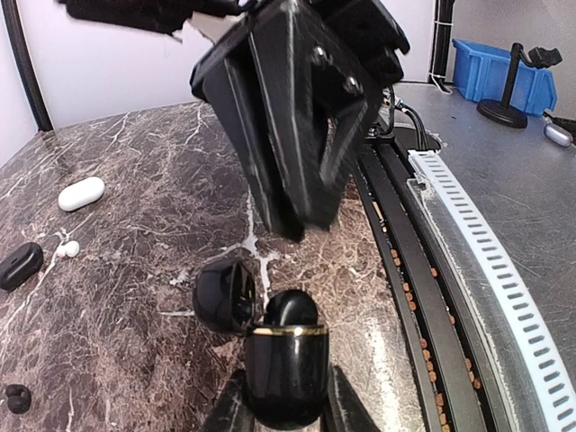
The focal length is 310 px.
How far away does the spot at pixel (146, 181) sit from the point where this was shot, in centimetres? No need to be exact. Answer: 37 centimetres
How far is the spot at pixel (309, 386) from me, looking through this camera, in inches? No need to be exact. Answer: 3 inches
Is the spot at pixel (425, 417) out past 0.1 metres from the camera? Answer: yes
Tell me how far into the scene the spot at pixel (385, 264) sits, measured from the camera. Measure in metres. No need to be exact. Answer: 0.25 metres
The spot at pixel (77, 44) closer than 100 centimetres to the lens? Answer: yes
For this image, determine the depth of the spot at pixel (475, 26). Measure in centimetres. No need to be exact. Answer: 55 centimetres
